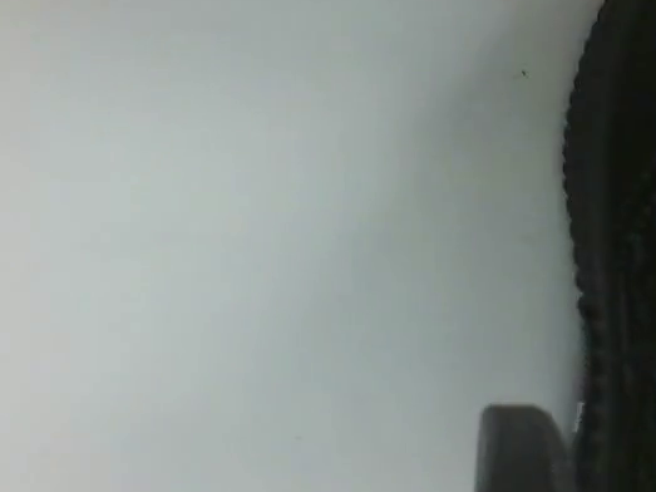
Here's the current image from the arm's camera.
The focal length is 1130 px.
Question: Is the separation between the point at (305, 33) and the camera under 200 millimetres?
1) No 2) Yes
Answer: 1) No

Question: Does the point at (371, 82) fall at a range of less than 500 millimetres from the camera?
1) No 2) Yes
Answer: 2) Yes

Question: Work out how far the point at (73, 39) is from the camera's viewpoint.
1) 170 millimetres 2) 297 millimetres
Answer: 2) 297 millimetres

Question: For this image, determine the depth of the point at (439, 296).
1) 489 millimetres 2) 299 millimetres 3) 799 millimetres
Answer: 2) 299 millimetres

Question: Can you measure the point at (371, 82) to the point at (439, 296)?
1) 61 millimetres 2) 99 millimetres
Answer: 1) 61 millimetres

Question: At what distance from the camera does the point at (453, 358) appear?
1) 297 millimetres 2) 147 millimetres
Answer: 1) 297 millimetres

